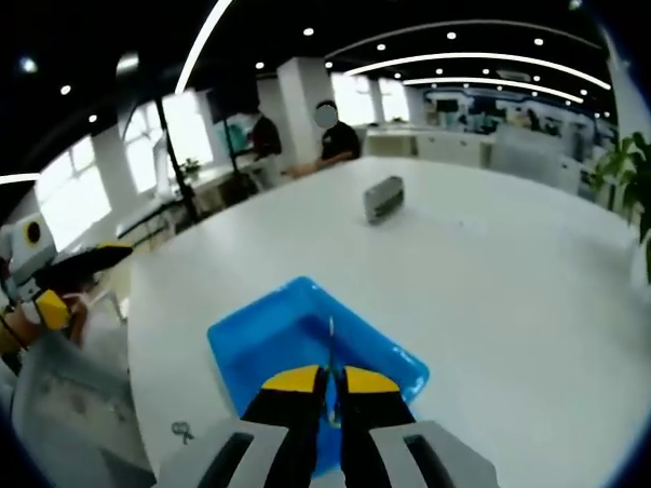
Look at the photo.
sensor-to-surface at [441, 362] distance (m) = 0.175
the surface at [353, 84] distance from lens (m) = 4.499
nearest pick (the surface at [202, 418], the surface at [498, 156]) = surface at [202, 418]
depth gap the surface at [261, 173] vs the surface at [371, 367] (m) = 2.038
